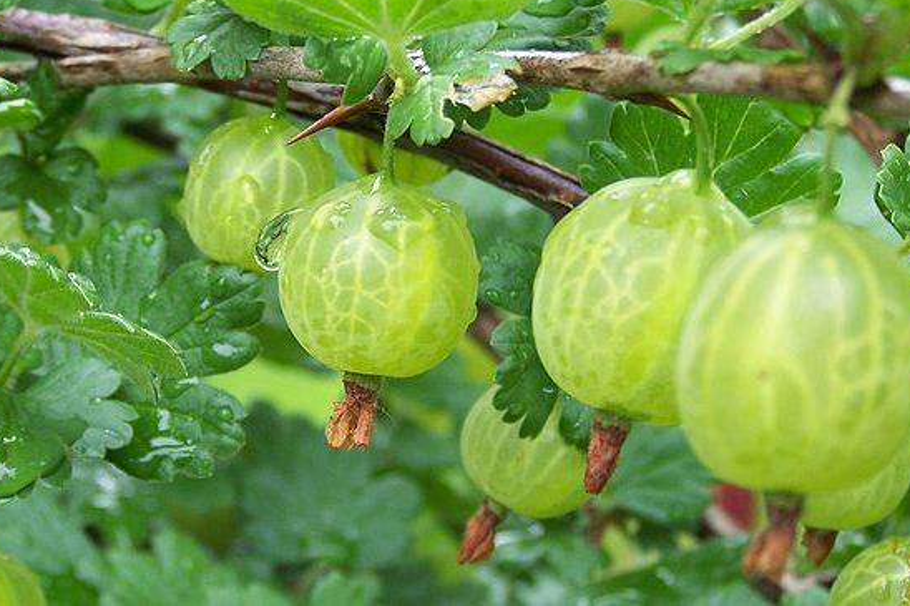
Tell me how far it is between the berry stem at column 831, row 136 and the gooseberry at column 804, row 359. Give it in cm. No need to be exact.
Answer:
The straight-line distance between the berry stem at column 831, row 136 and the gooseberry at column 804, row 359 is 2 cm.
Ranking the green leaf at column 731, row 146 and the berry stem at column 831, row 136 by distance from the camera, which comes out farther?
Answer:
Of the green leaf at column 731, row 146 and the berry stem at column 831, row 136, the one farther from the camera is the green leaf.
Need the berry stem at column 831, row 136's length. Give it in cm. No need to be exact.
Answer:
At its longest, the berry stem at column 831, row 136 measures roughly 1 cm.
